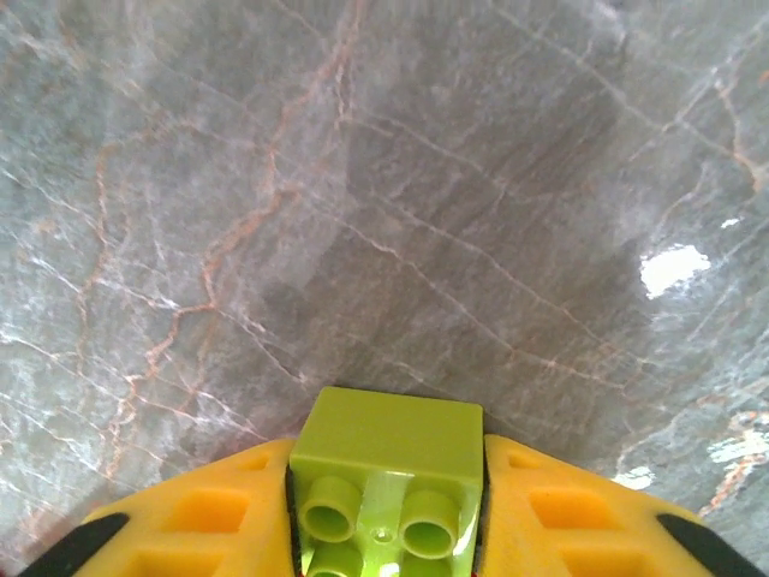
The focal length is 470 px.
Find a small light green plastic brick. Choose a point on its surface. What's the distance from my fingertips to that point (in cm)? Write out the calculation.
Where the fingertips would meet: pixel (391, 461), depth ≈ 9.3 cm
Small light green plastic brick: pixel (388, 465), depth ≈ 7.6 cm
Ahead = object depth - fingertip depth = 7.6 - 9.3 = -1.7 cm
Right of the fingertips ≈ 0.0 cm
Down from the fingertips ≈ -0.6 cm
Distance = √(ahead² + right² + down²) = √((-1.7)² + 0.0² + (-0.6)²) = 1.8 cm
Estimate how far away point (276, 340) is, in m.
0.093
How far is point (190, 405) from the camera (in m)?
0.106
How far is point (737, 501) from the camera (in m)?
0.085
